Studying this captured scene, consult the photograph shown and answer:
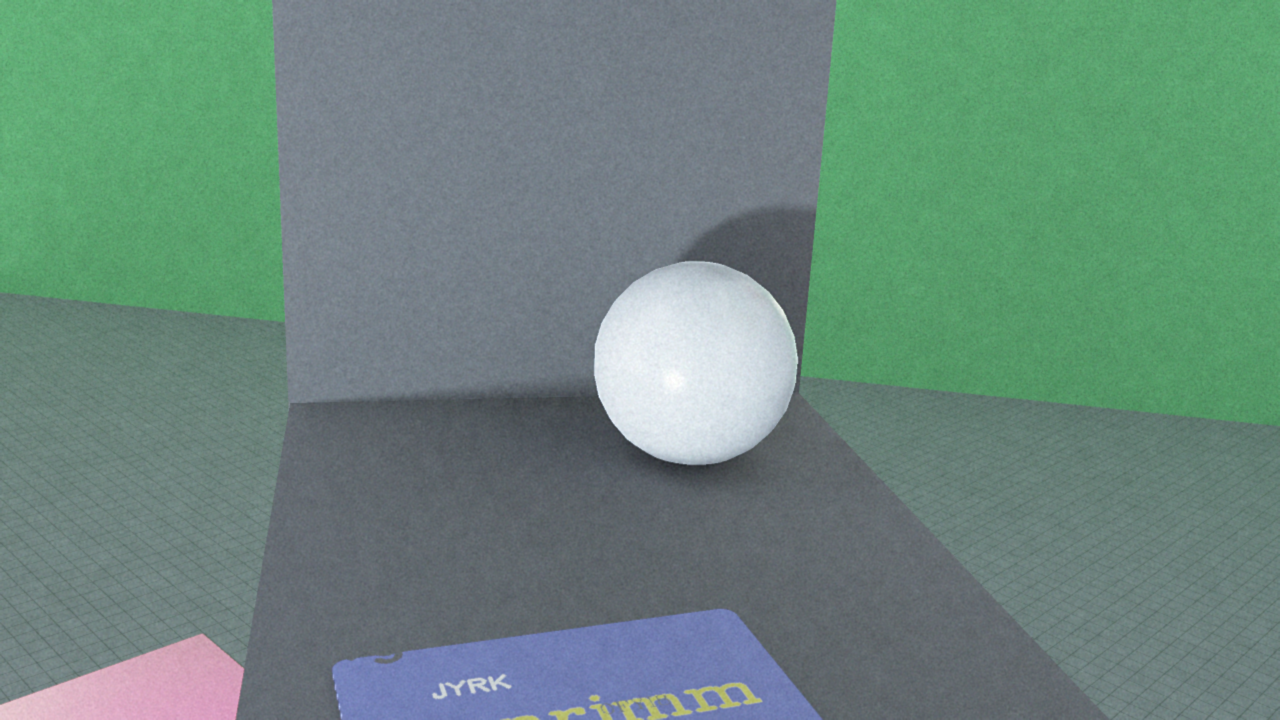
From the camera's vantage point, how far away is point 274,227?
13.757ft

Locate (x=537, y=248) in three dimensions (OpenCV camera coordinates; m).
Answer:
(-0.032, -0.034, 0.380)

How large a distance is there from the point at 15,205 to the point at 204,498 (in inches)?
80.31

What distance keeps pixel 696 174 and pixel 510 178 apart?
58 millimetres

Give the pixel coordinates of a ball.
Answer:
(695,363)

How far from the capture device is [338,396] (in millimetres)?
382

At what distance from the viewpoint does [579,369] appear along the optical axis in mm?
396

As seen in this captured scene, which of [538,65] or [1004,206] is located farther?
[1004,206]

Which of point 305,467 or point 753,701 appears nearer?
point 753,701

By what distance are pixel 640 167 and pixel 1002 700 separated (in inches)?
7.81

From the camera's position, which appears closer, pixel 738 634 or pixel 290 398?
pixel 738 634

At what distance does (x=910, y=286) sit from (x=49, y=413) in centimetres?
253.8

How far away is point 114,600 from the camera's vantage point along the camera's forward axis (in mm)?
2456

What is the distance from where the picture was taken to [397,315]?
14.89 inches

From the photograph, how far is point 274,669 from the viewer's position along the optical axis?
241mm

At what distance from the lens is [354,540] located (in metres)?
0.29

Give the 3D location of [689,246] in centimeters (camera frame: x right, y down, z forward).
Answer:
(1.6, -3.6, 39.0)

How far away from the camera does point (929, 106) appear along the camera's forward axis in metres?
3.69
